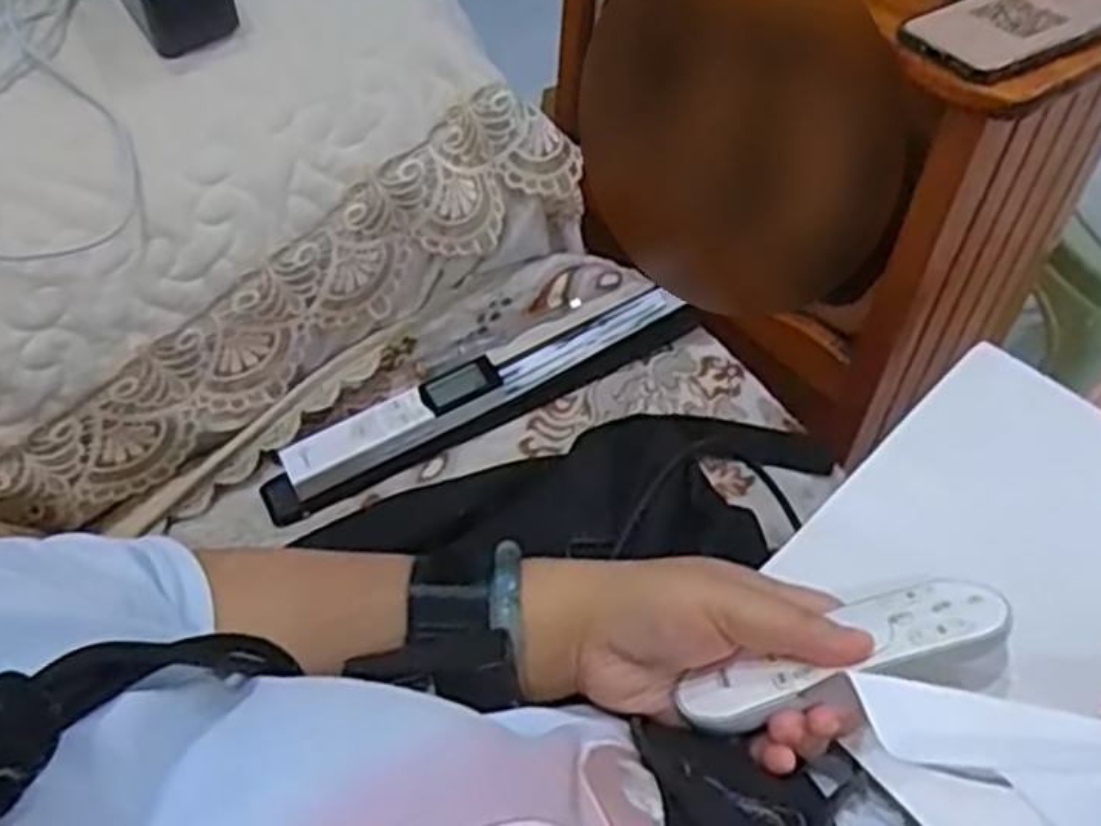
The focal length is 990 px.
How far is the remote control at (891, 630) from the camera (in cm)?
40.6
